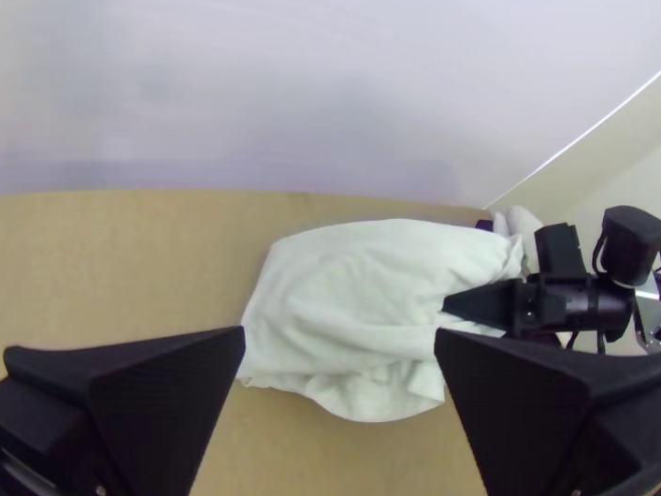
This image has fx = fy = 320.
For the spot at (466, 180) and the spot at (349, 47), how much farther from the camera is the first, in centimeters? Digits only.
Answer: 50.2
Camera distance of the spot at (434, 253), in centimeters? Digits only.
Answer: 24.8
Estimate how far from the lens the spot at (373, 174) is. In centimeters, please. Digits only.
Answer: 75.9
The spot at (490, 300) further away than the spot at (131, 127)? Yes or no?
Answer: No.
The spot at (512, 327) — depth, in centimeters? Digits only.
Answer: 22.4
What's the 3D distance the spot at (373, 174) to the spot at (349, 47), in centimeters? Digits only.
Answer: 37.4
